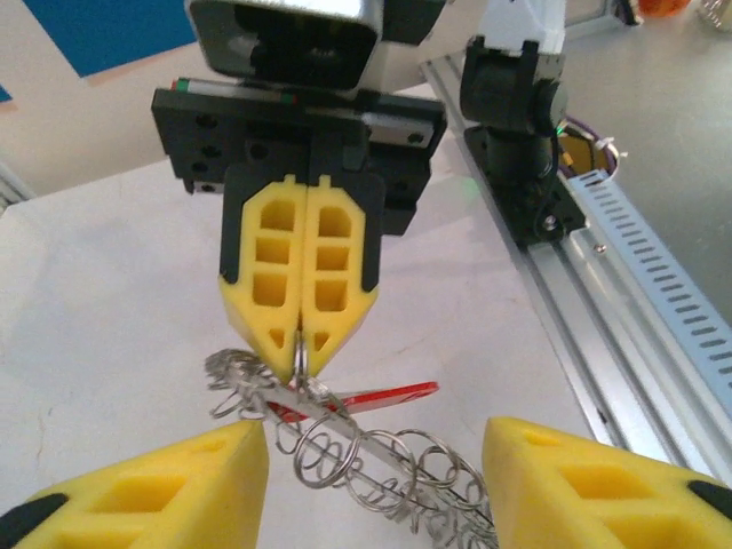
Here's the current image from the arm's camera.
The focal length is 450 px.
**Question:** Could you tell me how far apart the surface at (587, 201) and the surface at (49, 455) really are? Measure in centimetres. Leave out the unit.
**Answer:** 56.9

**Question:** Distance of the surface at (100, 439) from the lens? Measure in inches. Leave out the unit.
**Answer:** 16.1

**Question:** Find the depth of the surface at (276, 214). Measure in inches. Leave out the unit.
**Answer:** 5.8

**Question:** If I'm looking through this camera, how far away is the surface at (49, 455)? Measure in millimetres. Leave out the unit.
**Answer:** 410

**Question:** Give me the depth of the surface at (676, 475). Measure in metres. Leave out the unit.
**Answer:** 0.066

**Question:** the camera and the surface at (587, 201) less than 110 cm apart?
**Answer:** yes

